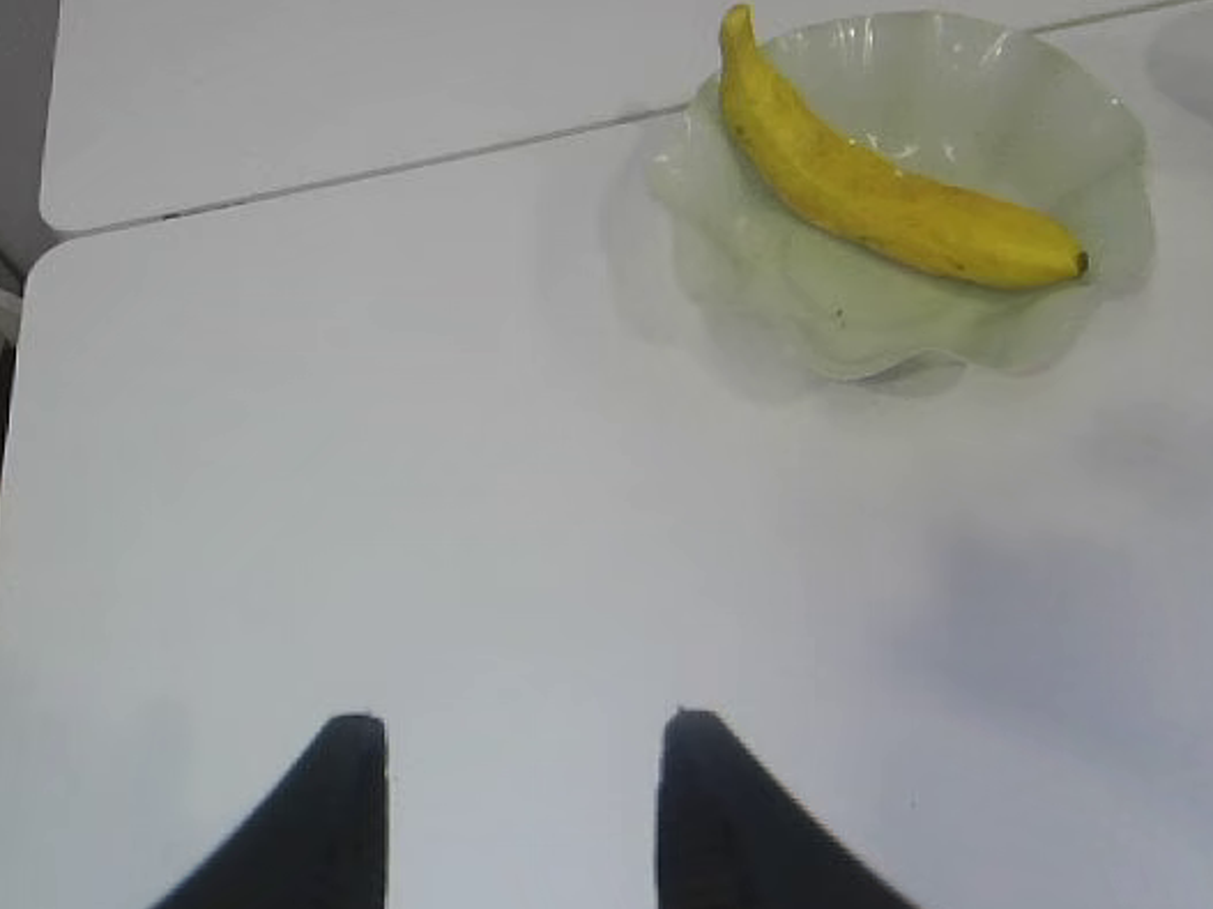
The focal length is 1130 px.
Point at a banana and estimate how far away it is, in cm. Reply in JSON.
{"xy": [940, 228], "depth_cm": 52.6}
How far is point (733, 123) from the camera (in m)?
0.564
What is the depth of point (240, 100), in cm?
70.7
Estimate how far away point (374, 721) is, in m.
0.496
